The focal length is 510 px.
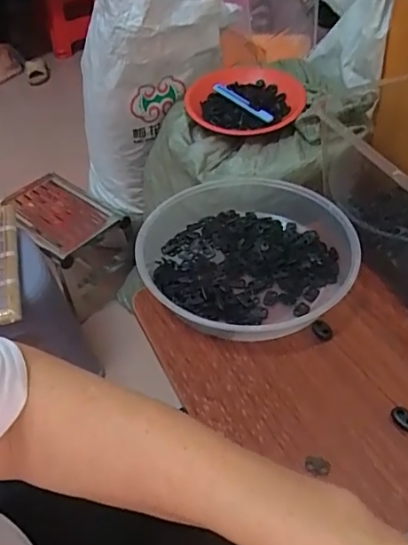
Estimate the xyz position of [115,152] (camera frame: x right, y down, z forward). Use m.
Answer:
(-0.184, -0.250, 1.052)

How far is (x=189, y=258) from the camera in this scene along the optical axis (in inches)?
22.45

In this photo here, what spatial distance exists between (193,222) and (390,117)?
1.622 feet

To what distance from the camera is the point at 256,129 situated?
80.8cm

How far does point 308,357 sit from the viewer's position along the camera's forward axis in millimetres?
480

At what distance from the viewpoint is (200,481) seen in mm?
274

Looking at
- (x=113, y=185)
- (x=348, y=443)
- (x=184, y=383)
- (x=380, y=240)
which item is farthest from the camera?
(x=113, y=185)

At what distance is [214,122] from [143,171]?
0.256 metres

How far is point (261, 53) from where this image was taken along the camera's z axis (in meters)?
1.034

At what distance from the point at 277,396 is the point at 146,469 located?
0.656 feet

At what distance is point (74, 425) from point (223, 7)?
896mm

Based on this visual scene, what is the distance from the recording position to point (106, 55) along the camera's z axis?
881 millimetres

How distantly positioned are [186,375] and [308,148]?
1.553ft

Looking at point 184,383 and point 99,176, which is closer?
point 184,383

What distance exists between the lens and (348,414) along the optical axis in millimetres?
440

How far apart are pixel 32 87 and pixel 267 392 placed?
2.147m

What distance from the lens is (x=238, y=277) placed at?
0.548 meters

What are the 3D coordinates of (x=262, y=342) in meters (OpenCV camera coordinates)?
(0.056, 0.067, 0.493)

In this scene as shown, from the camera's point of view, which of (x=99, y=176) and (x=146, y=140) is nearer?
(x=146, y=140)

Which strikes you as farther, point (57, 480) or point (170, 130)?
point (170, 130)

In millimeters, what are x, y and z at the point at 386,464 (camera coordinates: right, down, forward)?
(145, 152, 411)

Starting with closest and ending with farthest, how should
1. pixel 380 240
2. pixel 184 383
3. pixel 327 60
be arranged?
pixel 184 383 < pixel 380 240 < pixel 327 60

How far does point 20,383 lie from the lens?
0.294 meters
